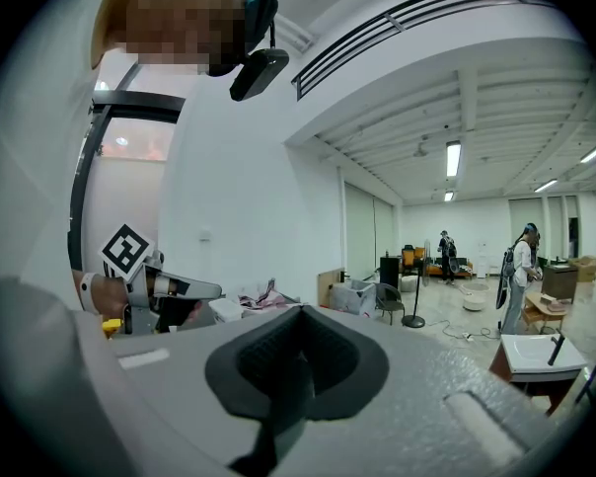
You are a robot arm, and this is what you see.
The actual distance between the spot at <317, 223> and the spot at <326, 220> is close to 0.19 m.
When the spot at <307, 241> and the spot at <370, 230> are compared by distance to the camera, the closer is the spot at <307, 241>.
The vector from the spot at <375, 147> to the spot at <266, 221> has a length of 2.05 m.
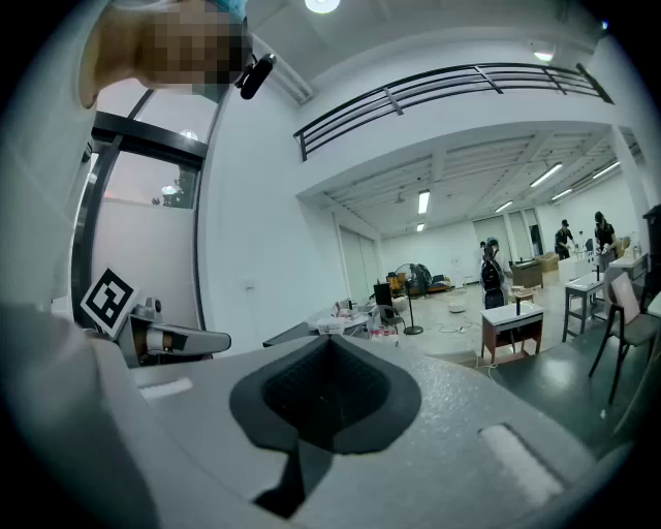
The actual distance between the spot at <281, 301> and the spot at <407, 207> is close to 3.72 m.
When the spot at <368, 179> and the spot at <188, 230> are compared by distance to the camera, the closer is the spot at <188, 230>.
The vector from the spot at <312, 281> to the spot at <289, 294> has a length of 0.45 m.
